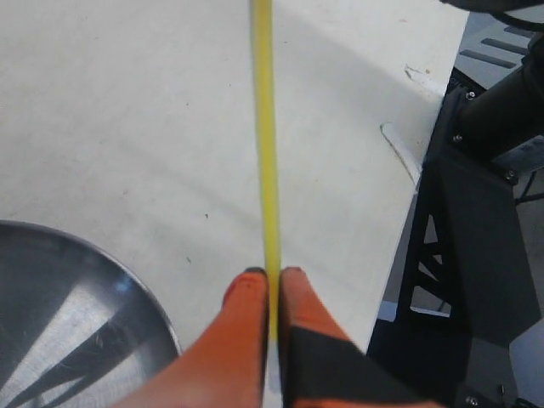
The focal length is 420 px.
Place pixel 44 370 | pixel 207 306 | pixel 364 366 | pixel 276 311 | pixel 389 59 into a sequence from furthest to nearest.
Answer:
pixel 389 59 > pixel 207 306 > pixel 44 370 > pixel 276 311 > pixel 364 366

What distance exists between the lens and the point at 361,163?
396mm

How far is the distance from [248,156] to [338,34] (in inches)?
7.62

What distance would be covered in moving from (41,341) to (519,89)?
0.40 meters

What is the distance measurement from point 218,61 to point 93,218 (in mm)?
184

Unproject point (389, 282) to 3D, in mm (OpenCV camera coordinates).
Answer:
(137, 112, 484)

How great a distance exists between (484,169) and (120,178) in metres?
0.33

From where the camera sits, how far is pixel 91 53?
13.95 inches

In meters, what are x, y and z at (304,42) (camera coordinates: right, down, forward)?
(0.036, -0.148, 0.436)

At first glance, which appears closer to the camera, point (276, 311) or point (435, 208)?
point (276, 311)

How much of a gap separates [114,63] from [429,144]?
1.014 ft

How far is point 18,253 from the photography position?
27.6 centimetres

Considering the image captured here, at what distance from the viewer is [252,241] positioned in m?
0.33

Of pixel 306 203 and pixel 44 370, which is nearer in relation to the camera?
pixel 44 370

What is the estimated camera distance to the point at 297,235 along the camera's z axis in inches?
13.56

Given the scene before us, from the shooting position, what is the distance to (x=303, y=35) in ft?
1.44

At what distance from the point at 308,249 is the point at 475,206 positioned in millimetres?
183

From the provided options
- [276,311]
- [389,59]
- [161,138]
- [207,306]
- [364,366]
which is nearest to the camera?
[364,366]

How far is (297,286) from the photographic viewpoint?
0.10m

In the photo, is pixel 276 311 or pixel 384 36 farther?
pixel 384 36

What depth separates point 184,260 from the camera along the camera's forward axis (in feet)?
1.01

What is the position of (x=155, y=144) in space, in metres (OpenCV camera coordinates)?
(-0.092, -0.033, 0.338)

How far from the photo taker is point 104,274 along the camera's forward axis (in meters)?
0.28
